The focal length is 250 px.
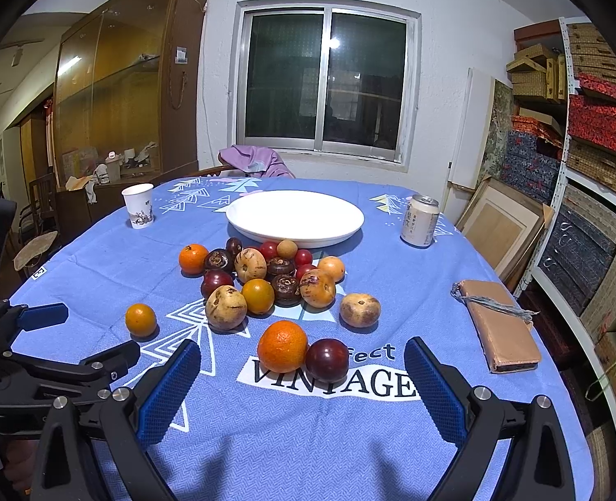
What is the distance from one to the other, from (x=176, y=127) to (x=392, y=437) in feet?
5.285

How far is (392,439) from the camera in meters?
0.150

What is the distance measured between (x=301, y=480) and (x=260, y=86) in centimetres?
186.3

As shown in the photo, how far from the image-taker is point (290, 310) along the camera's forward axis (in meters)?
0.289

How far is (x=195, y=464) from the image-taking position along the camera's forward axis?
0.120m

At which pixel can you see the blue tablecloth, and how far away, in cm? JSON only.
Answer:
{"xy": [385, 277], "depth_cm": 36.0}

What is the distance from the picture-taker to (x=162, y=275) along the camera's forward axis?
32.3 centimetres

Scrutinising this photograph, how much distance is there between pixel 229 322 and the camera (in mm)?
238

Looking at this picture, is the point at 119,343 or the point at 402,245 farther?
the point at 402,245

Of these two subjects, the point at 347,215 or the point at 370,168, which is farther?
the point at 370,168

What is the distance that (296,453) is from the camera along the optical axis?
14.1 cm

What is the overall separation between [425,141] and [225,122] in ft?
4.151

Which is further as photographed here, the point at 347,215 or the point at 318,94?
the point at 318,94

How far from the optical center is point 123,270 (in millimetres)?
324

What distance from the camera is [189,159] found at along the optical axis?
57.01 inches

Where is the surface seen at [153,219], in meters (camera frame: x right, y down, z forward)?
(-0.351, -0.078, 0.500)

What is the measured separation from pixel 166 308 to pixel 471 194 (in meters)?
1.786

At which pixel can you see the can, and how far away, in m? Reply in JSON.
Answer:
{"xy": [420, 221], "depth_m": 0.432}

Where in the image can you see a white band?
(331, 383)

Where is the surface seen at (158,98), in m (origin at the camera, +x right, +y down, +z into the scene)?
(-0.768, -0.814, 0.979)
